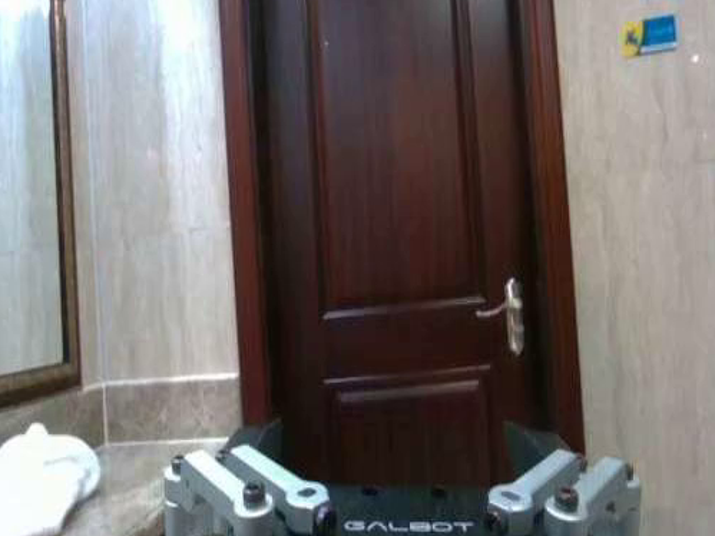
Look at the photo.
**If I'm looking through this camera, how far away is the spot at pixel 421,149?**
about 1.28 m

**How far off is the spot at pixel 199,60 from whoever took this picture?**
about 1.26 m

**Length of the straight line joining the spot at pixel 496,280 and the spot at pixel 321,215?**
about 0.49 m

**does the camera sit more than 3.1 m from the spot at pixel 179,217
Yes or no?**
no

